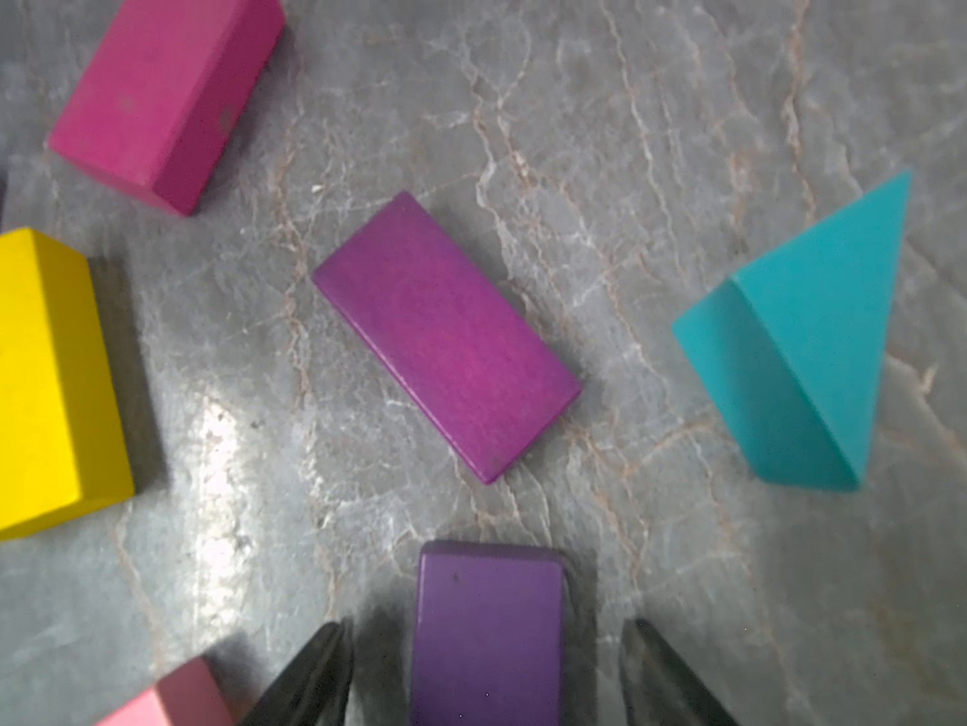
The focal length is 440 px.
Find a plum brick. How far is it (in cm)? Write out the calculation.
Pixel: (447, 334)
Edge pixels: (398, 380), (499, 291)
Span in pixels = sqrt((499 - 398)**2 + (380 - 291)**2) = 135 px
Physical span ~ 2.8 cm
Distance = focal length * physical span / span in pixels = 440 * 2.8 / 135 = 9.1 cm
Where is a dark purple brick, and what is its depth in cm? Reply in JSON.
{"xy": [488, 667], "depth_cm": 8.6}
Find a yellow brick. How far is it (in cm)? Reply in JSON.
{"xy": [17, 387], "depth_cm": 9.4}
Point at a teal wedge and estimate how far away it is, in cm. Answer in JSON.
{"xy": [809, 340], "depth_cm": 7.8}
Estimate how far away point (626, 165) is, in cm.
11.6
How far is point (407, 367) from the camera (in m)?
0.09
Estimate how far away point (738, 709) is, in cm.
9.8
